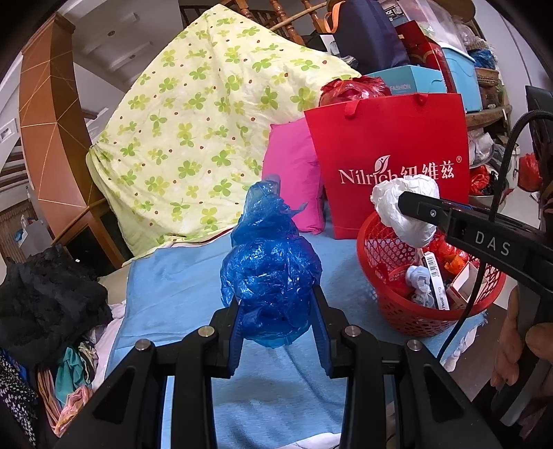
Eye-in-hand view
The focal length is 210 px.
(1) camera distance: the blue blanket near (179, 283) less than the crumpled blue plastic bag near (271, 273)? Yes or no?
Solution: no
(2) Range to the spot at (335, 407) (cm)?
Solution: 22 centimetres or so.
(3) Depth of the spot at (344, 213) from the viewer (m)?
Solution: About 0.48 metres from the camera.
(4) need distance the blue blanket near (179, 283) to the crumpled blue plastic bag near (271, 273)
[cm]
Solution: Just about 67 centimetres.
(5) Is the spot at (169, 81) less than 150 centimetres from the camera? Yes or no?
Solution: yes
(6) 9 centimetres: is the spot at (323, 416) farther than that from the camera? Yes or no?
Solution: yes
